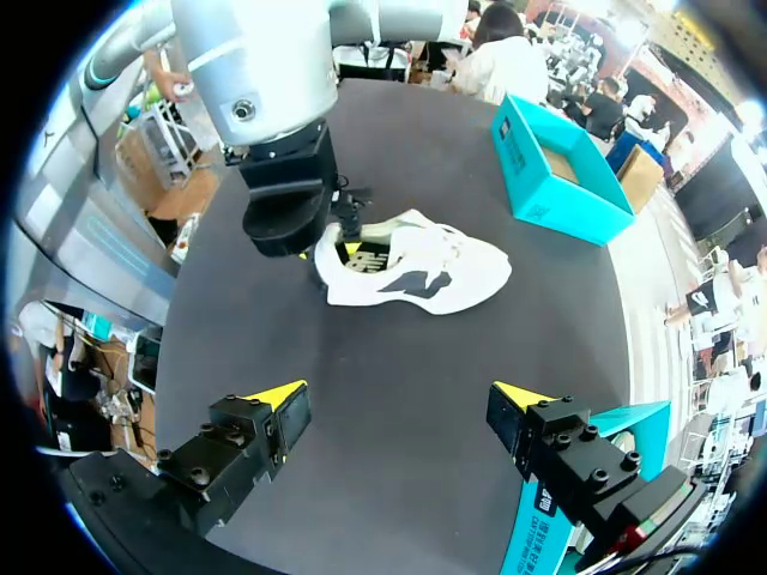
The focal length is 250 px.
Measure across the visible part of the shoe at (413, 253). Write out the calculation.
Physical size ≈ 12.2 cm
Endpoints: (409, 301), (417, 213)
Size in pixels = √((417 - 409)² + (301 - 213)²) = 88 px
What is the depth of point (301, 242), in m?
0.176
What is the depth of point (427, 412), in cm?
32.7
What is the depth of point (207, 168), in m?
1.316
